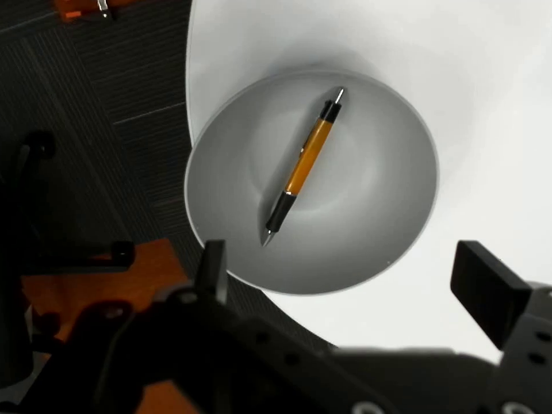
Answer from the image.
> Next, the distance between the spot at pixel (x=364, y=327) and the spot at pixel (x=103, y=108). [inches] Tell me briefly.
It's about 35 inches.
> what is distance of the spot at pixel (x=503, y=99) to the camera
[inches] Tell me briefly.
13 inches, roughly.
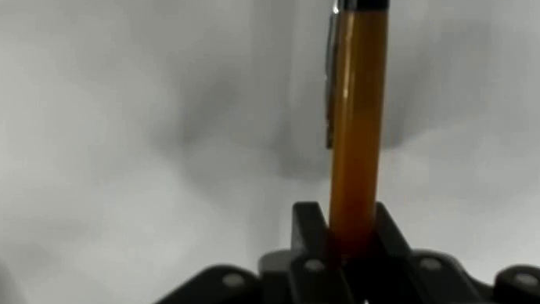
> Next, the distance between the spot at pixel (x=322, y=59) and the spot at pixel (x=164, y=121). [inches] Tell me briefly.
It's about 2 inches.
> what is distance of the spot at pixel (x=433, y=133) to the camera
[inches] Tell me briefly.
8 inches, roughly.
